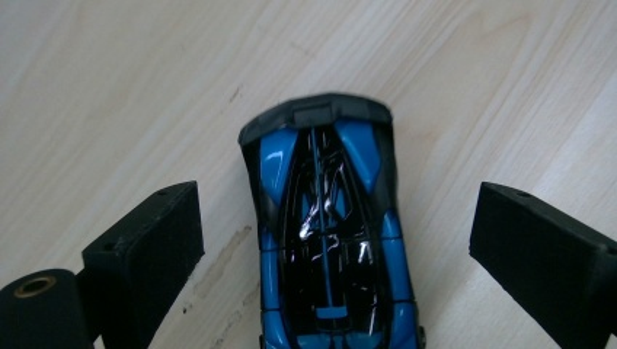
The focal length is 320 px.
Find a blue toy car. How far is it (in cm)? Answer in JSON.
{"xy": [317, 143], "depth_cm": 13.5}
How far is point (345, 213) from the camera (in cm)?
12.9
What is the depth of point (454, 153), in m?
0.158
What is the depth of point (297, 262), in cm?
12.9
